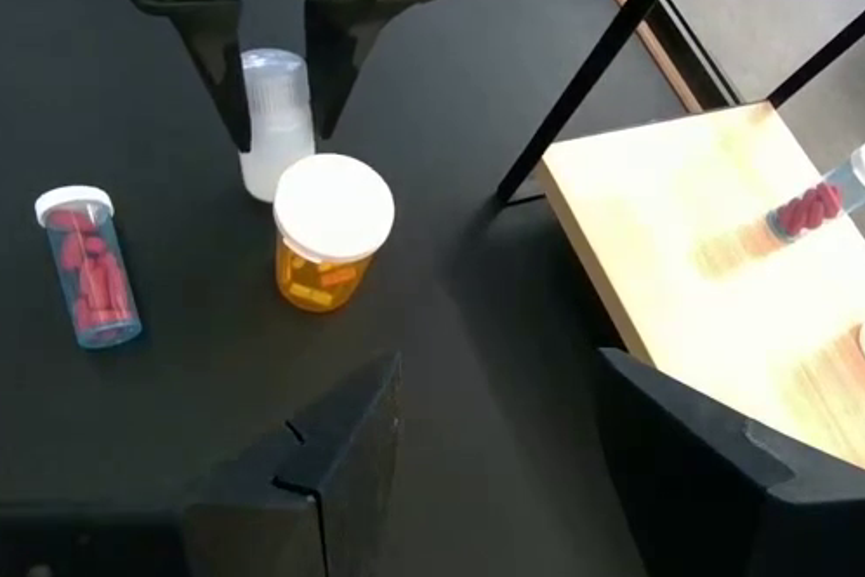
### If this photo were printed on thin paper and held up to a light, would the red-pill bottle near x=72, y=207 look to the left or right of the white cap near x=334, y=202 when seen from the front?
Left

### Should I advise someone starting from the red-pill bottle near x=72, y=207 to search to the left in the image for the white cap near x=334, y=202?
No

